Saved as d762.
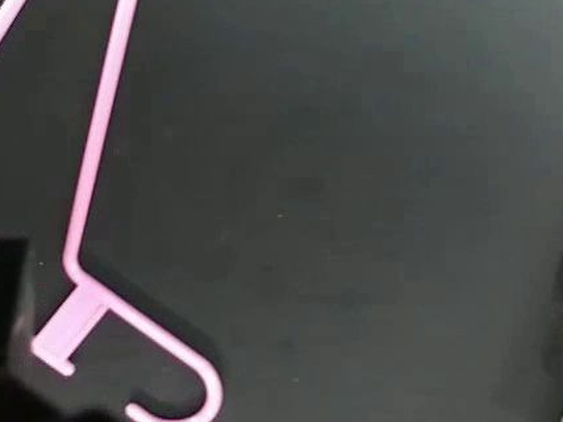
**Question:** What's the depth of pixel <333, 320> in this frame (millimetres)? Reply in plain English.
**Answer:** From the viewpoint of this photo, pixel <333, 320> is 476 millimetres away.

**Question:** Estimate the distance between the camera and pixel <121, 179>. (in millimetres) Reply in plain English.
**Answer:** The camera depth at pixel <121, 179> is 449 millimetres.

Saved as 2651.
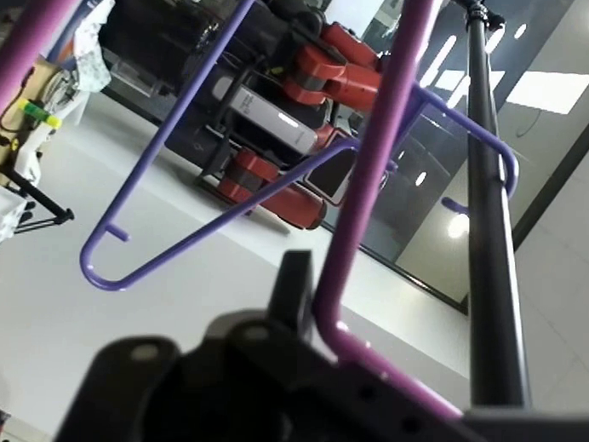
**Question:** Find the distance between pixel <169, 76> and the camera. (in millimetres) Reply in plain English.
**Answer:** Pixel <169, 76> sits 2098 millimetres from the camera.

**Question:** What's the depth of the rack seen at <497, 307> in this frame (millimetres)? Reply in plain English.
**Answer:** The rack seen at <497, 307> sits 266 millimetres from the camera.

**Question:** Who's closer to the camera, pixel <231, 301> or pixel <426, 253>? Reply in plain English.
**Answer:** In this photo, of pixel <231, 301> and pixel <426, 253>, the one closer to the camera is pixel <231, 301>.

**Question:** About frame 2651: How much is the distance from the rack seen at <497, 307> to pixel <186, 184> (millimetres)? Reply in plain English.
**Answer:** The 3D distance between the rack seen at <497, 307> and pixel <186, 184> comes to 2357 millimetres.

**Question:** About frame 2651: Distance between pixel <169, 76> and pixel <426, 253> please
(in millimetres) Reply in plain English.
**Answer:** The actual distance between pixel <169, 76> and pixel <426, 253> is close to 2065 millimetres.

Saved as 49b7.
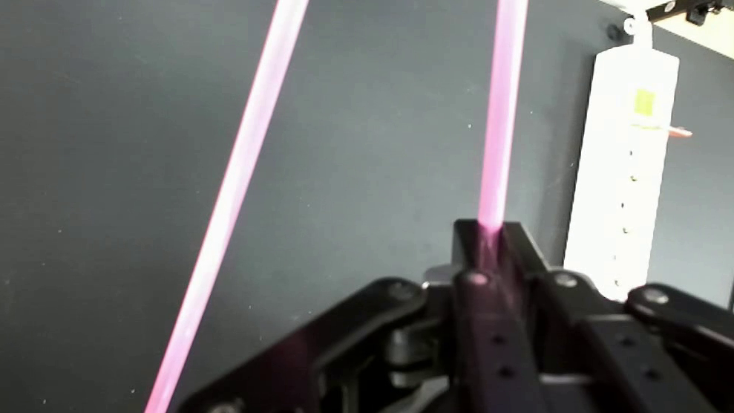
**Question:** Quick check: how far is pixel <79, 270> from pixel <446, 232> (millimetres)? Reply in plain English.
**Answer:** The straight-line distance between pixel <79, 270> and pixel <446, 232> is 237 millimetres.

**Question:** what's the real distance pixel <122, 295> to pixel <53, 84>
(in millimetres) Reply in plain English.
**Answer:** Pixel <122, 295> and pixel <53, 84> are 126 millimetres apart.

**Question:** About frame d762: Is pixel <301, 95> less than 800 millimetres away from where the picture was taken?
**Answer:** yes

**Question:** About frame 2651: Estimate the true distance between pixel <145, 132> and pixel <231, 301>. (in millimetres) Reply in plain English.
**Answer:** Pixel <231, 301> lies at a distance from pixel <145, 132> of about 953 millimetres.

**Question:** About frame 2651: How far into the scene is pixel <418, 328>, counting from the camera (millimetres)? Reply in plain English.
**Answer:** Pixel <418, 328> has a depth from the camera of 2698 millimetres.

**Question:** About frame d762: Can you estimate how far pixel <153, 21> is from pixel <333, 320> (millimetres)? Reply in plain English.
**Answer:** The Euclidean distance from pixel <333, 320> to pixel <153, 21> measures 167 millimetres.

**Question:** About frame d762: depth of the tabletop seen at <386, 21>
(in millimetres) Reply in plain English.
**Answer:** The tabletop seen at <386, 21> appears at a camera distance of 417 millimetres.

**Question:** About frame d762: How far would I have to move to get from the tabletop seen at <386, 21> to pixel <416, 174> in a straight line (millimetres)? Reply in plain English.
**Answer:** Straight-line distance, the tabletop seen at <386, 21> to pixel <416, 174>: 71 millimetres.

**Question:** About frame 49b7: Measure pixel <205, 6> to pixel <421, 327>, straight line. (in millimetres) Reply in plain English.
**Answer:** The estimated distance from pixel <421, 327> to pixel <205, 6> is 284 millimetres.

